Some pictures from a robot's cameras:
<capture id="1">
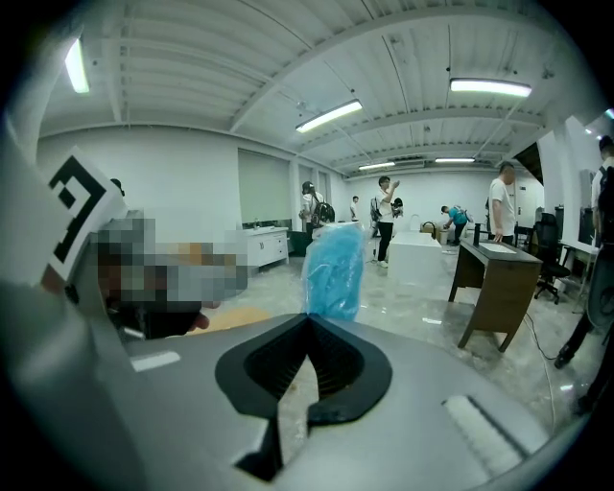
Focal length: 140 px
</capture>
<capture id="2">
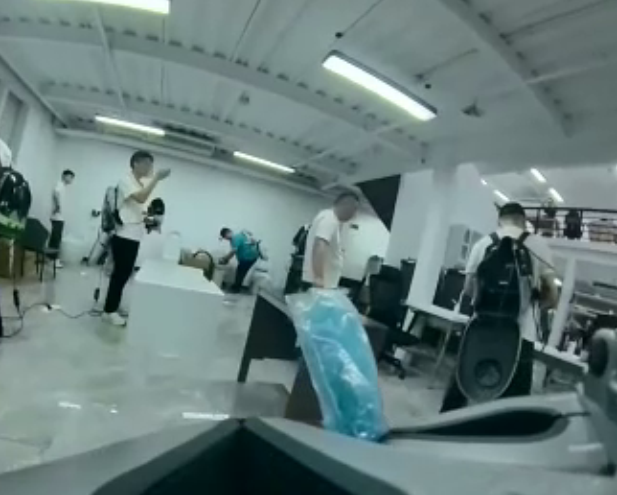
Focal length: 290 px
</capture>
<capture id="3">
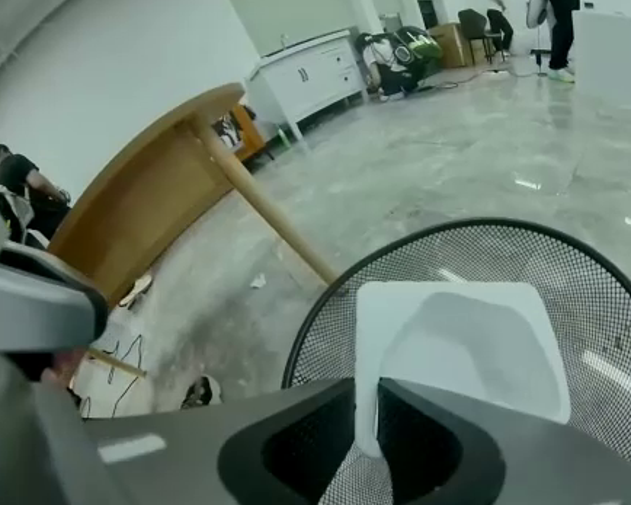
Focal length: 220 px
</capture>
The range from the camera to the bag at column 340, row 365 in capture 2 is 0.15 m.
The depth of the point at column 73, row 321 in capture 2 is 1.91 m.
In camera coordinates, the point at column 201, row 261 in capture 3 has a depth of 1.13 m.
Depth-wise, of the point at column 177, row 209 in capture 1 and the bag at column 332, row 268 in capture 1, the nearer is the bag at column 332, row 268 in capture 1.
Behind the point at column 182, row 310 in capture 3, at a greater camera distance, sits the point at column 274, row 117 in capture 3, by 1.21 m.
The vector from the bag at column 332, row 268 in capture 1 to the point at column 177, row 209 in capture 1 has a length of 2.65 m.
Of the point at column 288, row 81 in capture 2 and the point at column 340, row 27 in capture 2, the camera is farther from the point at column 288, row 81 in capture 2.
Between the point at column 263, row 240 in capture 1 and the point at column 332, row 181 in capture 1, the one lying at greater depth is the point at column 332, row 181 in capture 1.
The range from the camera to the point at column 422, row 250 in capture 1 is 1.65 m.
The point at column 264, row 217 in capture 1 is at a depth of 3.16 m.
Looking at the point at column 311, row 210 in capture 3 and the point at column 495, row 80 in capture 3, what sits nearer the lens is the point at column 311, row 210 in capture 3.
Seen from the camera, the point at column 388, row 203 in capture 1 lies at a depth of 2.36 m.
